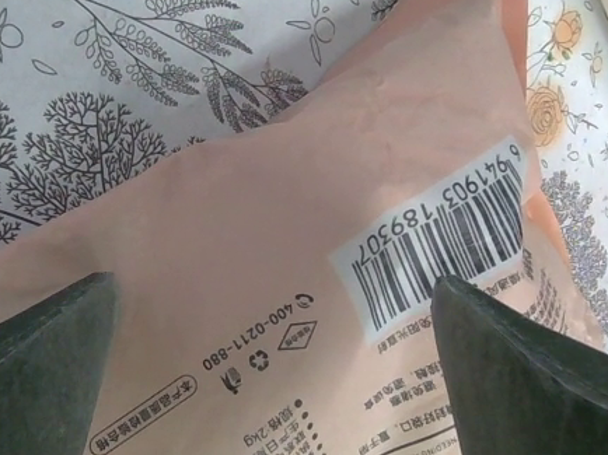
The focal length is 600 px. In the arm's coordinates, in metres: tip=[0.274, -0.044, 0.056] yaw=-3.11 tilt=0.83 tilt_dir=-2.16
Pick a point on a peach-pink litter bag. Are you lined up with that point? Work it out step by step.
Peach-pink litter bag: at (279, 241)
Where the gripper would land, going straight down: (255, 273)
Error right in the image ≈ 0.008 m
Error up in the image ≈ 0.008 m
Image right, in the arm's axes = (cos(yaw), sin(yaw)) = (cos(-3.11), sin(-3.11)) = (-1.000, -0.032)
Image up, in the arm's axes = (-sin(yaw), cos(yaw)) = (0.032, -1.000)
Move = error right * image right + error up * image up = 0.008 * (-1.000, -0.032) + 0.008 * (0.032, -1.000) = (-0.008, -0.008) m
New position = tip + move = (0.274, -0.044) + (-0.008, -0.008) = (0.266, -0.052) m
Distance to move = sqrt((-0.008)^2 + (-0.008)^2) = 0.011 m
Lined up (within 0.02 m)? 0.011 < 0.02, so yes
